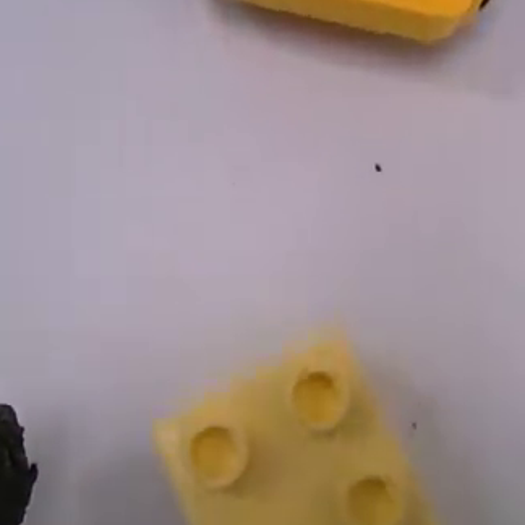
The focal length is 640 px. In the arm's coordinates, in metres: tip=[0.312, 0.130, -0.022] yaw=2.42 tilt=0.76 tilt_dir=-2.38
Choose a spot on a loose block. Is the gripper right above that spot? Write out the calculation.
Loose block: pixel (305, 473)
Spot straight below the gripper: (314, 438)
Error right in the image ≈ -0.002 m
Error up in the image ≈ -0.006 m
Image right, in the arm's axes = (cos(yaw), sin(yaw)) = (cos(2.42), sin(2.42)) = (-0.751, 0.661)
Image up, in the arm's axes = (-sin(yaw), cos(yaw)) = (-0.661, -0.751)
Move = error right · image right + error up · image up = -0.002 · (-0.751, 0.661) + (-0.006) · (-0.661, -0.751) = (0.005, 0.003) m
Target = tip + move = (0.312, 0.130) + (0.005, 0.003) = (0.317, 0.133) m
Distance to move = √(0.005² + 0.003²) = 0.006 m
Lined up (within 0.02 m)? 0.006 < 0.02, so yes
